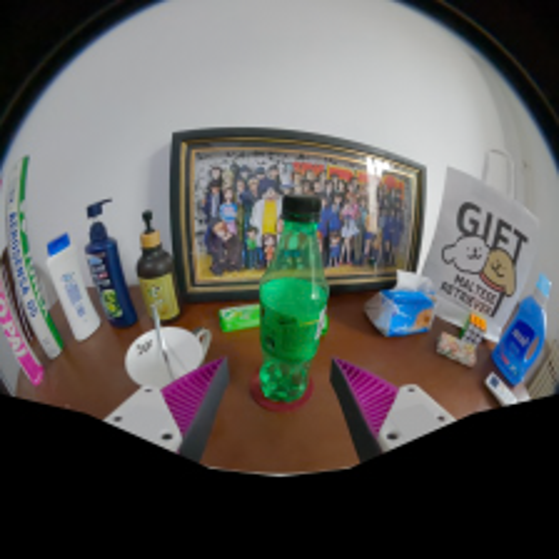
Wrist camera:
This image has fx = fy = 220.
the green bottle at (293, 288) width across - 0.057 metres.
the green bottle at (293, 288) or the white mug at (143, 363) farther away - The white mug.
